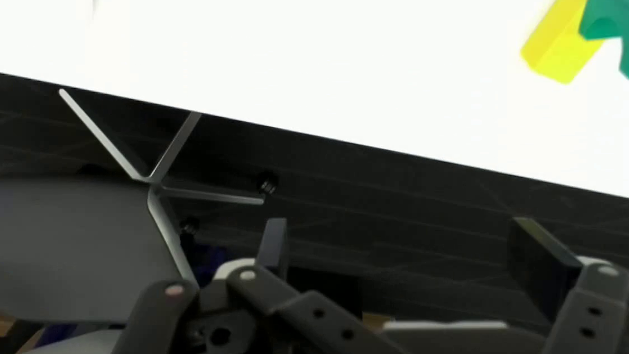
> What's the depth of the spot at (x=384, y=271) in this frame? Use a full sentence.
The depth of the spot at (x=384, y=271) is 1.59 metres.
> What's the depth of the spot at (x=53, y=80) in this frame? Use a full sentence.
The depth of the spot at (x=53, y=80) is 0.32 metres.
> What's the depth of the spot at (x=246, y=240) in this frame? Use a full sentence.
The depth of the spot at (x=246, y=240) is 1.54 metres.
> What's the depth of the spot at (x=243, y=53) in this frame? Use a full sentence.
The depth of the spot at (x=243, y=53) is 0.30 metres.
> What's the depth of the spot at (x=504, y=326) in this frame? Use a full sentence.
The depth of the spot at (x=504, y=326) is 0.10 metres.
> What's the depth of the spot at (x=327, y=207) in this frame? Use a full sentence.
The depth of the spot at (x=327, y=207) is 1.40 metres.
